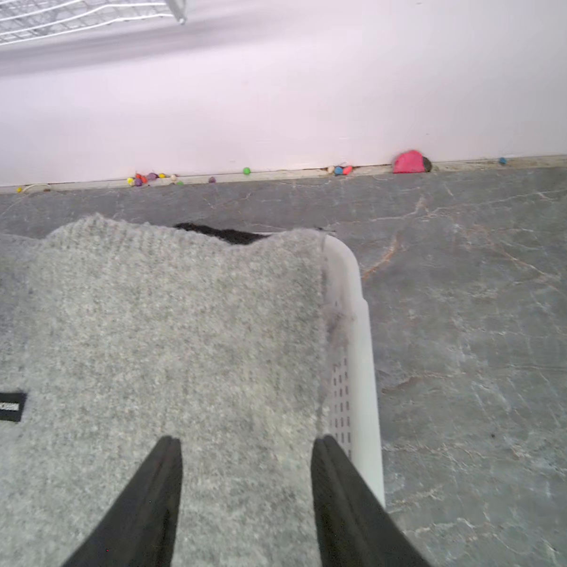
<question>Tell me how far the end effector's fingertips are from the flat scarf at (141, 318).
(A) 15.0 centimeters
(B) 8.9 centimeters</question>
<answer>(A) 15.0 centimeters</answer>
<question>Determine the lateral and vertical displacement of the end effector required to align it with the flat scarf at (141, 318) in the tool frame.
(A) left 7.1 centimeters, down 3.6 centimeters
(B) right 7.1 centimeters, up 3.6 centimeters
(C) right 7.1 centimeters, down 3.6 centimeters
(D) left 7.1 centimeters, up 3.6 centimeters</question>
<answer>(A) left 7.1 centimeters, down 3.6 centimeters</answer>
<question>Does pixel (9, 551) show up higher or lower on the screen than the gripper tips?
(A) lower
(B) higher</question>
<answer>(A) lower</answer>
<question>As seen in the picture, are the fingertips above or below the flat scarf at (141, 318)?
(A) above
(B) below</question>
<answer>(B) below</answer>
